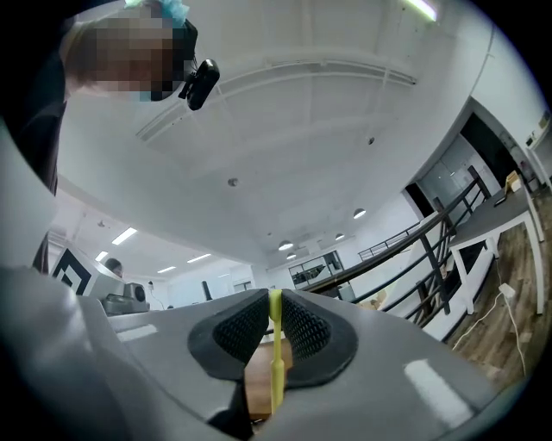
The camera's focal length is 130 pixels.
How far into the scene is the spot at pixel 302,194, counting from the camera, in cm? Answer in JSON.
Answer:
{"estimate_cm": 412.4}
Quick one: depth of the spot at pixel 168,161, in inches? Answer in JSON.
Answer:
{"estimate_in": 69.9}
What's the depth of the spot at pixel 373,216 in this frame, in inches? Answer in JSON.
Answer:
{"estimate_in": 202.0}
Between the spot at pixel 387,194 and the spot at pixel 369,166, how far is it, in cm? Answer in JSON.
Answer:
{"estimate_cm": 125.5}
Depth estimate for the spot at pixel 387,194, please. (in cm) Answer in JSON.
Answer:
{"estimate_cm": 386.3}
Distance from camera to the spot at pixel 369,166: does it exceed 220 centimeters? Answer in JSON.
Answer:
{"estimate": true}
